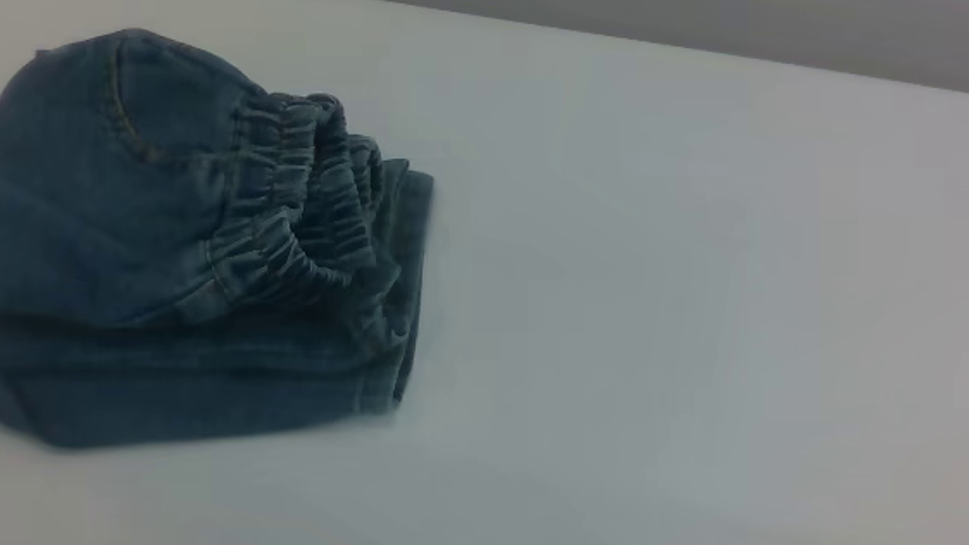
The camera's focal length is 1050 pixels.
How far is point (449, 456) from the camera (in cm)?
53.1
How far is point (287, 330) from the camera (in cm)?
53.9
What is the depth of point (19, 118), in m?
0.572
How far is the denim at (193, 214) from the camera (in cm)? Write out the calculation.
Actual span ≈ 20.6 cm
Endpoints: (112, 443), (243, 76)
Span in the image = sqrt((243 - 112)^2 + (443 - 76)^2) = 390 px
Distance from the camera = focal length * actual span / span in the image = 1050 * 20.6 / 390 = 55.5 cm
